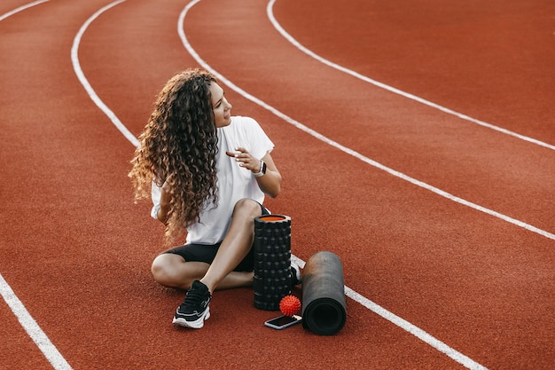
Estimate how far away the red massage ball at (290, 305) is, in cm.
521.1
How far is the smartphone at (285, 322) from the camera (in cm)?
516.8
